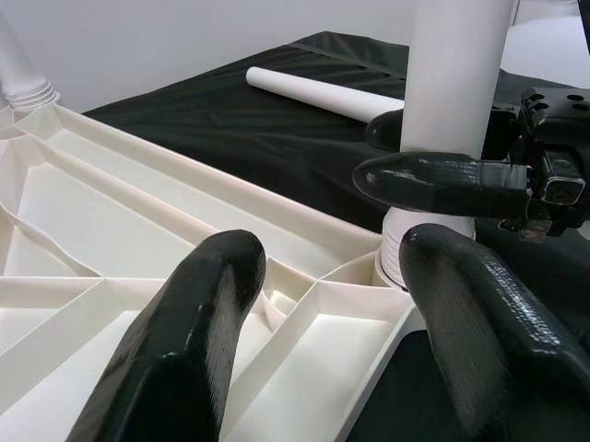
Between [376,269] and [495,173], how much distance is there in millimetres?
85

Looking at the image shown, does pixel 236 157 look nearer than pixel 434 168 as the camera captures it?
No

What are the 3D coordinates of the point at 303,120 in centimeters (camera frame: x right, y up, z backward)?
(0.5, 11.3, -41.2)

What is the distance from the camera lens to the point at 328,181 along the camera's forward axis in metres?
0.305

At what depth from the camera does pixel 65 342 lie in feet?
0.647

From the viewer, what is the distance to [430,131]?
15.8cm

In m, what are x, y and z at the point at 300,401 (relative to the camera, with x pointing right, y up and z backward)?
(0.000, -0.082, -0.172)

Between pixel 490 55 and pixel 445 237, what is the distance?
0.313ft

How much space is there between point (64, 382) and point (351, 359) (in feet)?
0.472

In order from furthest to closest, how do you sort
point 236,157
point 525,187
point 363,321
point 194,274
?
1. point 236,157
2. point 363,321
3. point 525,187
4. point 194,274

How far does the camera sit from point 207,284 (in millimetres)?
69

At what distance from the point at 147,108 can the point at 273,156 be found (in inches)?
8.84

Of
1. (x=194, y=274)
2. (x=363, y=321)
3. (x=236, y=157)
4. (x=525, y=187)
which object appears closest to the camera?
(x=194, y=274)

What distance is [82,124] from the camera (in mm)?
382

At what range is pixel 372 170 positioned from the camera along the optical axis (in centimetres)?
16.5

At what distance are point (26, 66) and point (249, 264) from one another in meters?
0.422

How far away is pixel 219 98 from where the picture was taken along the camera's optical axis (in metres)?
0.481

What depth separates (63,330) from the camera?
0.647 feet

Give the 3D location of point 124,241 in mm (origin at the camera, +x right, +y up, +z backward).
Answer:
(-119, -13, -256)

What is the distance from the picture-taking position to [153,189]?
30.2cm

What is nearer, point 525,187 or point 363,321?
point 525,187

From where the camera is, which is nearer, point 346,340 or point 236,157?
point 346,340

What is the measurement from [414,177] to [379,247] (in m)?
0.073
